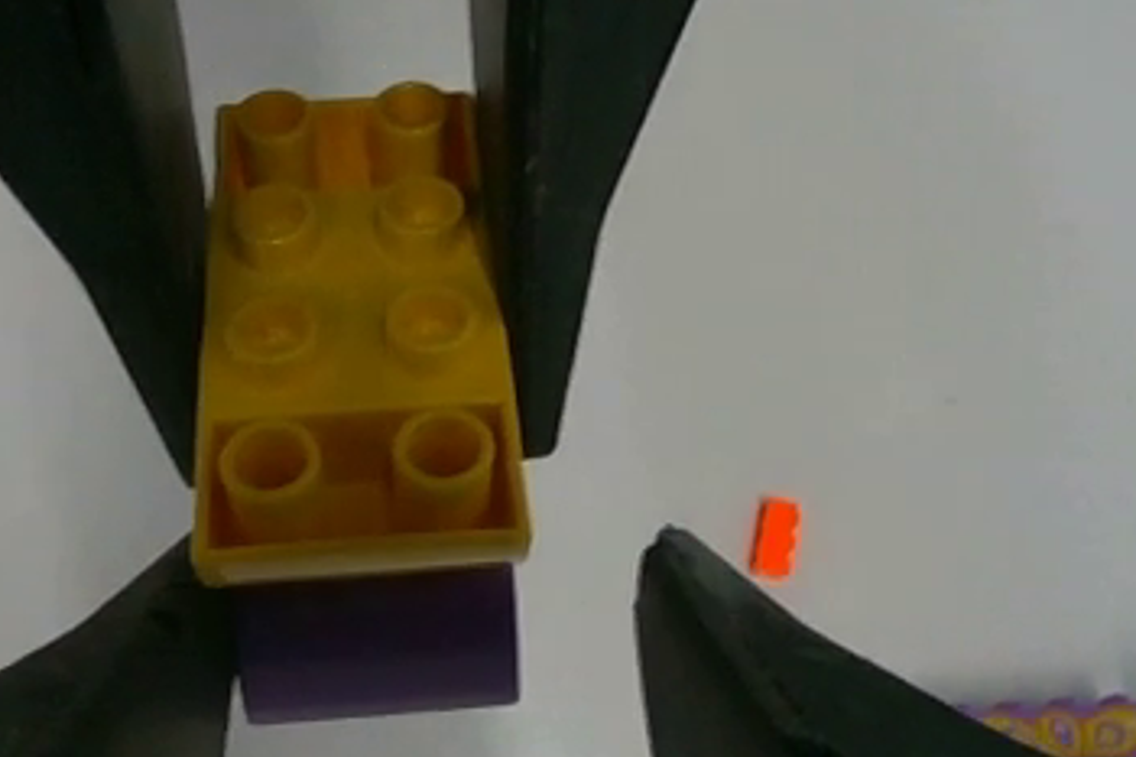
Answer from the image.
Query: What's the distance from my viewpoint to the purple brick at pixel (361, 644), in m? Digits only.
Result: 0.140
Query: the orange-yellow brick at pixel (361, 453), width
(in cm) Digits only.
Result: 3.1
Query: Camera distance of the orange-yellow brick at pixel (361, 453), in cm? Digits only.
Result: 12.9
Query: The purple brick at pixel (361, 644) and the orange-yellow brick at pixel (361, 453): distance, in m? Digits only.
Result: 0.025
